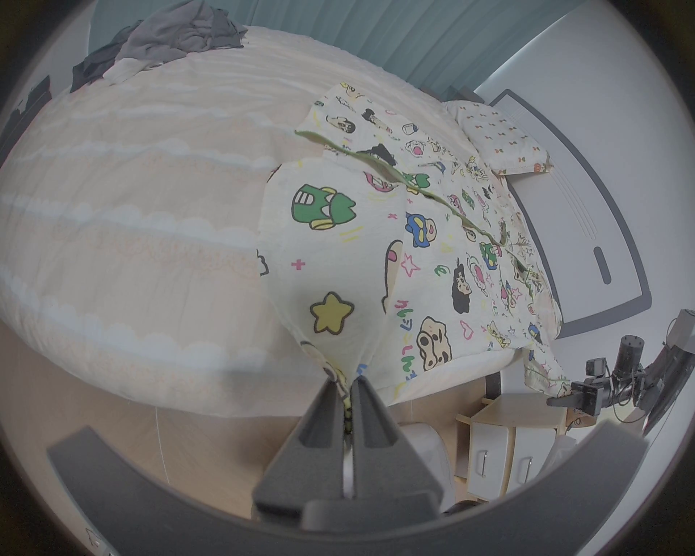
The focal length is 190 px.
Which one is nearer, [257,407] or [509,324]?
[257,407]

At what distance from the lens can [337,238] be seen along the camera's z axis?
0.429 feet

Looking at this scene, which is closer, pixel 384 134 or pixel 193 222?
pixel 193 222

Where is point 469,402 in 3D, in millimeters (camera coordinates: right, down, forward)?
(610, 617, 716)

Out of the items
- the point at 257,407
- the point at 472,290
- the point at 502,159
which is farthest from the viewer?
the point at 502,159

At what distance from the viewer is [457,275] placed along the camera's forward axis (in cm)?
19.4

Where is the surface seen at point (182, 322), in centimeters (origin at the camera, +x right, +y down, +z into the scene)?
(-9.3, 2.5, 8.4)

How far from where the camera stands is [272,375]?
10.0 centimetres

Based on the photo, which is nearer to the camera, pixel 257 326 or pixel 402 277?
pixel 257 326

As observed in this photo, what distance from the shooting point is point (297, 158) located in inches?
6.32

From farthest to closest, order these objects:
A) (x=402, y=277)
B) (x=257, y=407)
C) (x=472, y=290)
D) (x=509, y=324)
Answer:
(x=509, y=324) > (x=472, y=290) > (x=402, y=277) > (x=257, y=407)

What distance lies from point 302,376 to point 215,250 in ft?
0.318

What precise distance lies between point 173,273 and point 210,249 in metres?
0.028

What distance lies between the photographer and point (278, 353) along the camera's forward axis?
10.4 cm

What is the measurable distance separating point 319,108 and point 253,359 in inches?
11.62

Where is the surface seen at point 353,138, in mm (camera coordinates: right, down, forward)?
(9, -174, 200)

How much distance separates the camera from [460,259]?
209 mm

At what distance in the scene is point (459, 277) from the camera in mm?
196

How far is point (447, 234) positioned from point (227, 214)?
0.230m

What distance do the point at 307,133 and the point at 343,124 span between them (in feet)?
0.218

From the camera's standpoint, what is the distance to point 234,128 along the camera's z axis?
0.461ft

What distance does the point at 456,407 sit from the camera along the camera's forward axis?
672 millimetres

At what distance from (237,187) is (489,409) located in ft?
3.550
